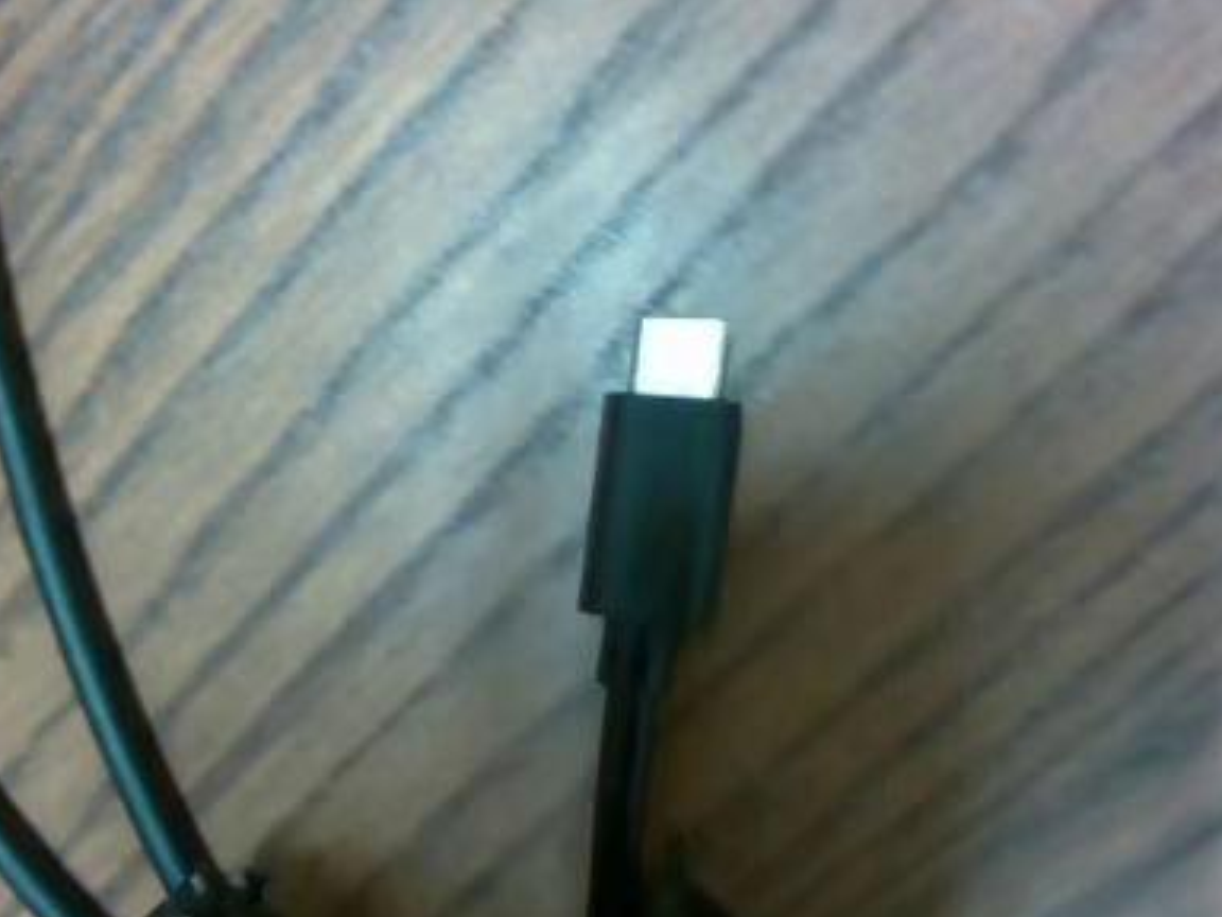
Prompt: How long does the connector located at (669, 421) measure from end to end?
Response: 3 centimeters

